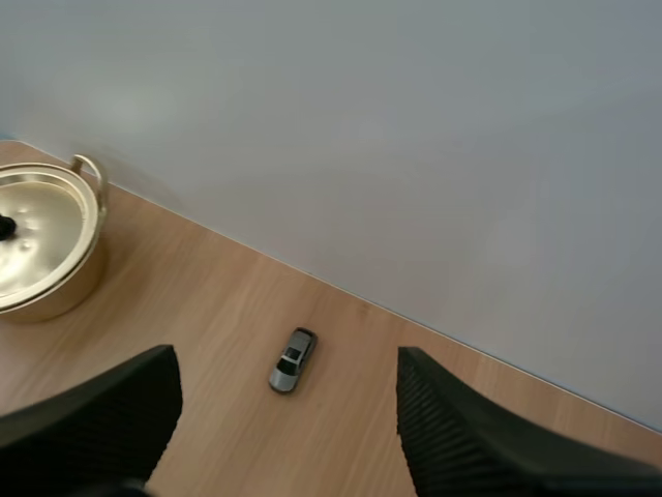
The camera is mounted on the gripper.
Order the point at [535, 141] and the point at [364, 375] by distance to the camera: which is closest? Tell me briefly. I'd say the point at [535, 141].
depth of the point at [257, 202]
I need it in cm. Tell me briefly. About 38.4 centimeters.
Tell me the distance between the camera and the point at [24, 447]. I need it in cm. Tell me briefly. Close to 6.1 centimeters.
Distance, the point at [24, 447] to the point at [164, 389] in cm? Tell me briefly. roughly 4.5 centimeters
